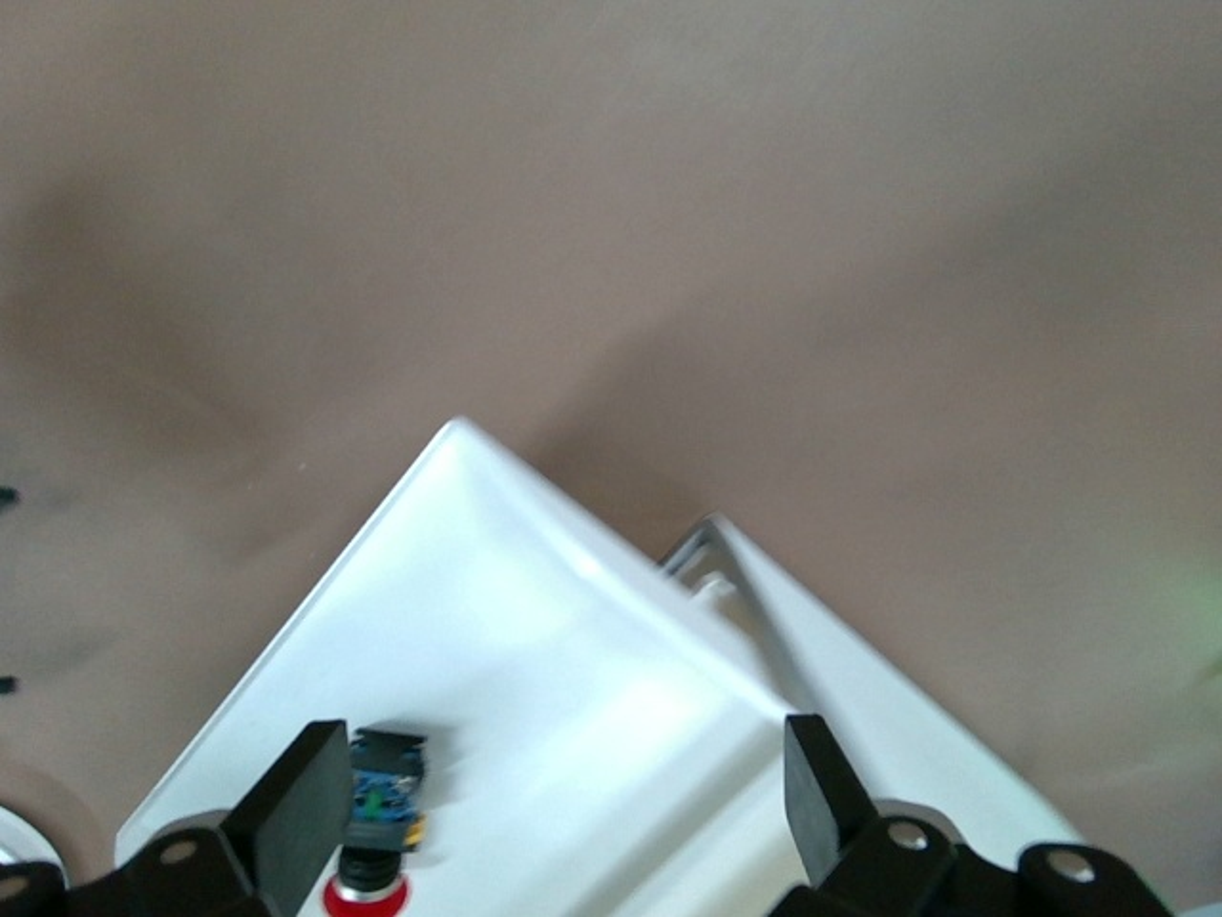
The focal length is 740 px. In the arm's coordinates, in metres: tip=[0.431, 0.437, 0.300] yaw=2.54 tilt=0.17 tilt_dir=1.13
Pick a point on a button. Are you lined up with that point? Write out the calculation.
Button: pixel (373, 835)
Where the gripper would land: (578, 417)
Offset right in the picture ≈ -0.093 m
Offset up in the picture ≈ -0.147 m
Picture right, in the arm's axes = (cos(yaw), sin(yaw)) = (cos(2.54), sin(2.54)) = (-0.824, 0.566)
Picture up, in the arm's axes = (-sin(yaw), cos(yaw)) = (-0.566, -0.824)
Move = offset right · picture right + offset up · picture up = -0.093 · (-0.824, 0.566) + (-0.147) · (-0.566, -0.824) = (0.160, 0.068) m
Goal = tip + move = (0.431, 0.437) + (0.160, 0.068) = (0.591, 0.505) m
Distance to move = √(0.160² + 0.068²) = 0.174 m
Lined up (within 0.02 m)? 0.174 ≥ 0.02, so no
